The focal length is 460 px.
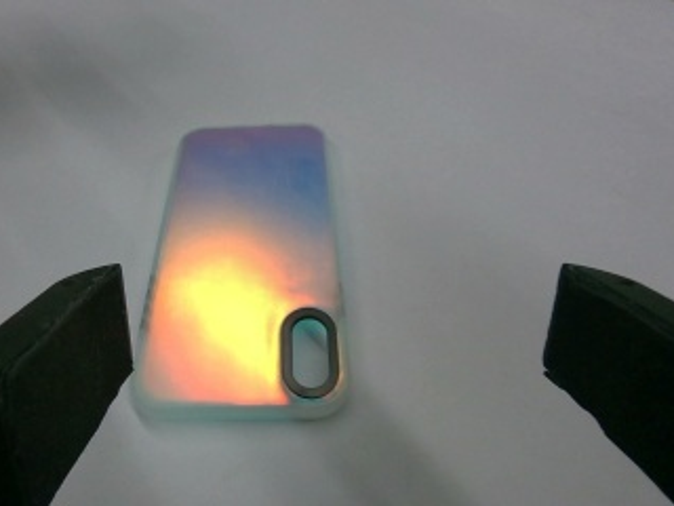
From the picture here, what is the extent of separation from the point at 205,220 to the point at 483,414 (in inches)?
5.50

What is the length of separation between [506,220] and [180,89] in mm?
203

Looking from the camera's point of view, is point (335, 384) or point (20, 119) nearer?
point (335, 384)

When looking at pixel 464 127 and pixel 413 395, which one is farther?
pixel 464 127

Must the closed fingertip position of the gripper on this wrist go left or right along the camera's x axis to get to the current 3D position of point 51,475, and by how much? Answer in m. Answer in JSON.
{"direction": "left", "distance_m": 0.040}

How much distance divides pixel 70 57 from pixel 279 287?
9.39 inches

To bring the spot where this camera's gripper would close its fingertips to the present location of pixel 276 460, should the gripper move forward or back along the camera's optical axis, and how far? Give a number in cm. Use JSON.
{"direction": "forward", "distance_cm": 3.5}

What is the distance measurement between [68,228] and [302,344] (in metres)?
0.123

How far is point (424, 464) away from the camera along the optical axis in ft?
0.496

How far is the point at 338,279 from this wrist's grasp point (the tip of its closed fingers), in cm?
8.2

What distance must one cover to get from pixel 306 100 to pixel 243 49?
73 mm

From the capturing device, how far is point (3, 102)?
25.8cm

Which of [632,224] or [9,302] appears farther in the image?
[632,224]

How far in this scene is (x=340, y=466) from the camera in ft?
0.487

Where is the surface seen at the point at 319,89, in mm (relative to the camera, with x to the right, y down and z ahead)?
(-12, -101, 282)

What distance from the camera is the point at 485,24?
0.347 m

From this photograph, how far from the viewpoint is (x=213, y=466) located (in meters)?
0.145

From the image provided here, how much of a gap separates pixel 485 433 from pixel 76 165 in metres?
0.225

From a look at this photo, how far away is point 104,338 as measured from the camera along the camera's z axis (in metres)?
0.079

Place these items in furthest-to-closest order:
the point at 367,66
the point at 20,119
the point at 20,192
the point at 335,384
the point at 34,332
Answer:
1. the point at 367,66
2. the point at 20,119
3. the point at 20,192
4. the point at 335,384
5. the point at 34,332

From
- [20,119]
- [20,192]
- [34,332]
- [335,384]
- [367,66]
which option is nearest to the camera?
[34,332]

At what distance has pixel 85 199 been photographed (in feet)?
0.699

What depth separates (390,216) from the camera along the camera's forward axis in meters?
0.219

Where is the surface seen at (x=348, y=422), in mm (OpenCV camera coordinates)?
(4, 58, 158)

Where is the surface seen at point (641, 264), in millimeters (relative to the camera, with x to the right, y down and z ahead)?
(132, 5, 211)

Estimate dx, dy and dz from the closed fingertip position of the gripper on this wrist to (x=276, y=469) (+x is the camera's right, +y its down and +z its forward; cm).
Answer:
(-1.8, 6.3, 3.4)

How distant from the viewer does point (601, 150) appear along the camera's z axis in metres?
0.259
